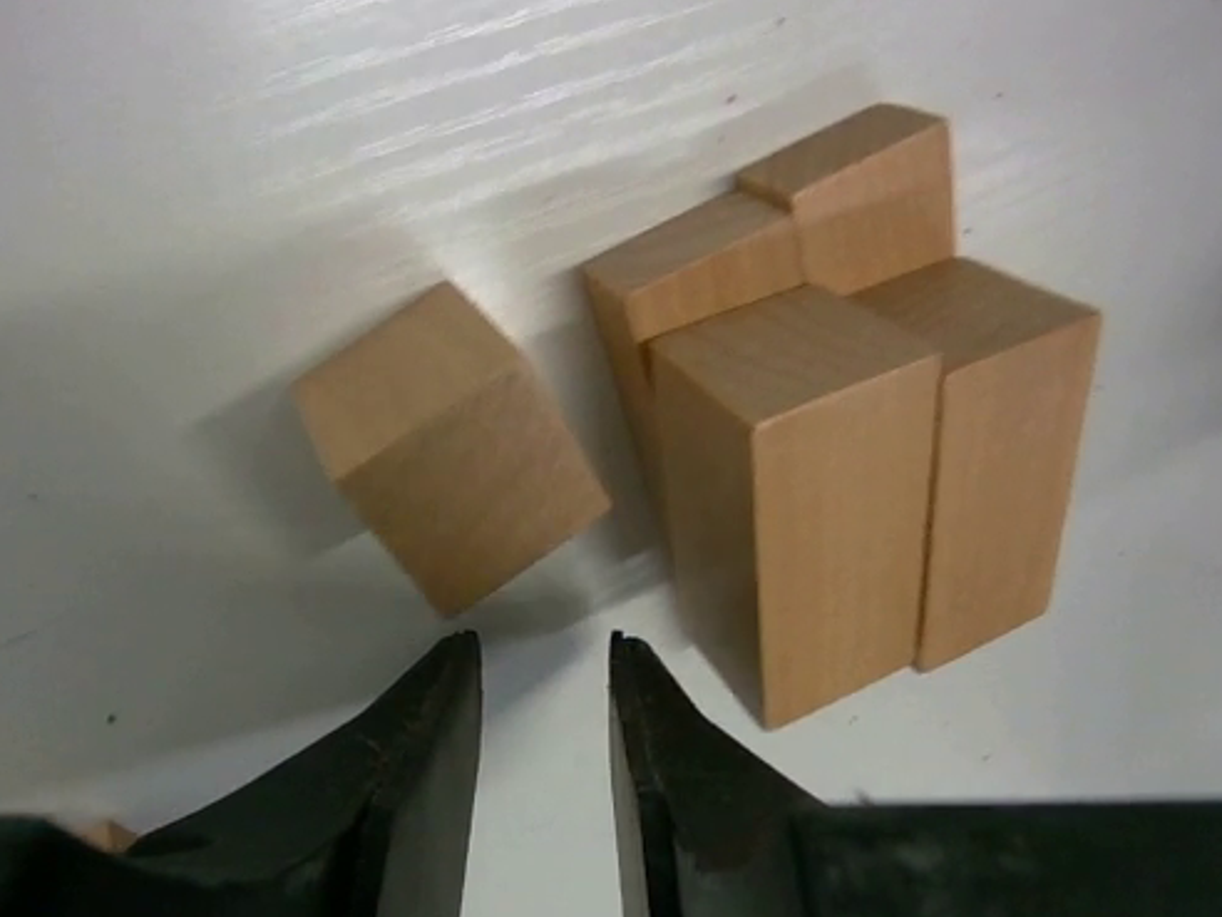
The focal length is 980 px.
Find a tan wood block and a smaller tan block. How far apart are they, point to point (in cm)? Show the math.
Tan wood block: pixel (1017, 346), depth ≈ 11.4 cm
Smaller tan block: pixel (868, 185), depth ≈ 12.3 cm
Offset in the image plane ≈ 2.7 cm
Depth offset = 12.3 - 11.4 = 0.9 cm
Total distance = √(offset in the image plane² + depth offset²) = √(2.7² + 0.9²) = 2.8 cm
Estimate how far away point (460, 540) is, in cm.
11.0
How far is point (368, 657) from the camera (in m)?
0.144
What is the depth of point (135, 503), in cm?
11.7
